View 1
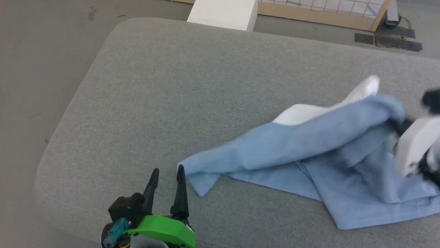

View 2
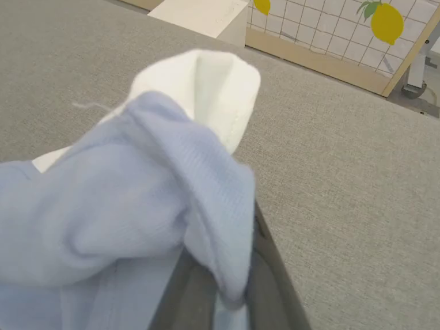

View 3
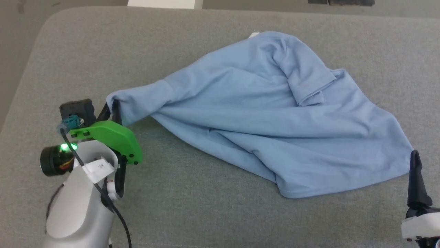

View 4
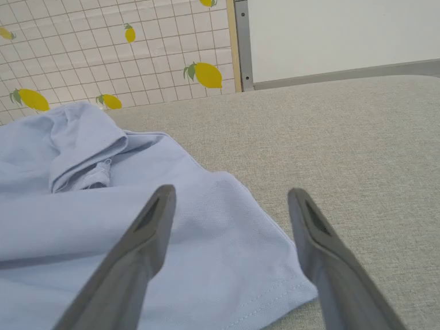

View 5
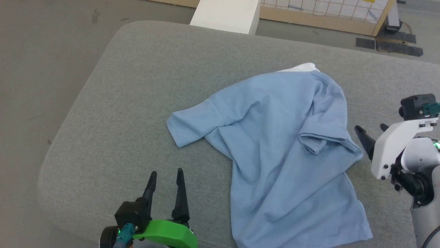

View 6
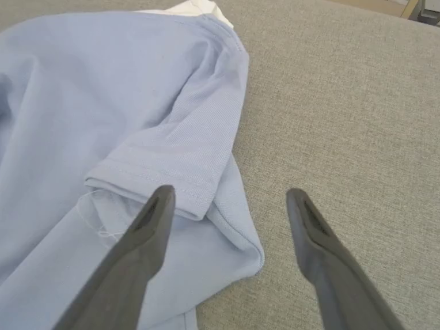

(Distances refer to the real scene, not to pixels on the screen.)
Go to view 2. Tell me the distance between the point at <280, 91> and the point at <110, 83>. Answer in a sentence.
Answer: My estimate is 0.197 m.
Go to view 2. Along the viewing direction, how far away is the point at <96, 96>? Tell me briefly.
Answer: Depth: 0.313 m.
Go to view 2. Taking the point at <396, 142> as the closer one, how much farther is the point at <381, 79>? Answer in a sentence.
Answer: The gap is 0.504 m.
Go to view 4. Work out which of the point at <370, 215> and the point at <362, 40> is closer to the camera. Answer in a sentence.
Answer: The nearer one is the point at <370, 215>.
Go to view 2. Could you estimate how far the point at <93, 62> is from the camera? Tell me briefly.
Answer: About 0.345 m from the camera.
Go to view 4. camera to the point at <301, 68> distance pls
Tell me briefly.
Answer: 1.073 m.
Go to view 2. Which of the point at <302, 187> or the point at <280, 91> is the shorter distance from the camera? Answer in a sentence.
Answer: Pretty sure it's the point at <302, 187>.
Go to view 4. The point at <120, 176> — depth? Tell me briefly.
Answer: Around 0.266 m.
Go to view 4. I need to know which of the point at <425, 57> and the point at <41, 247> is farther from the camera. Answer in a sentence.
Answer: I'd go with the point at <425, 57>.
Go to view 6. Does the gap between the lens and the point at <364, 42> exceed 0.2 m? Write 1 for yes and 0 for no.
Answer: 1
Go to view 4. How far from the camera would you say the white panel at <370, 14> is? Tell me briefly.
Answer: Looks like 0.960 m.
